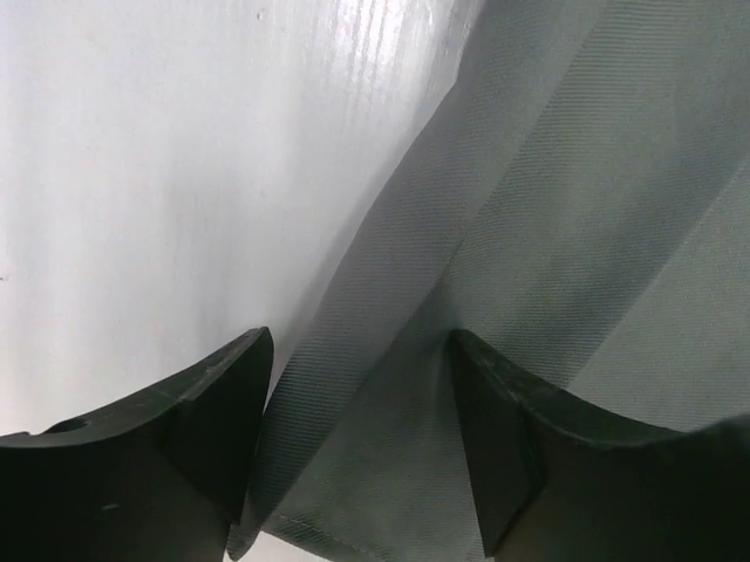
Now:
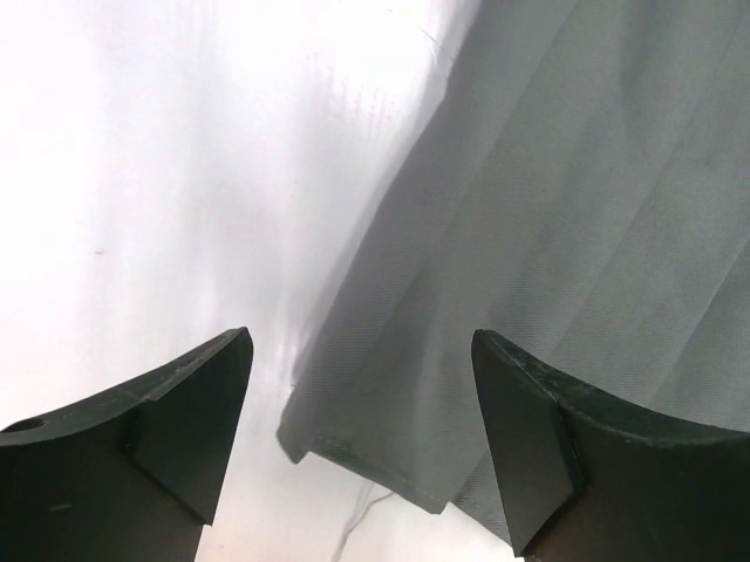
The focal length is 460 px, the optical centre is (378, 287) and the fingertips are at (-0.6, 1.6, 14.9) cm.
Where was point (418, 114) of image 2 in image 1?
[422, 99]
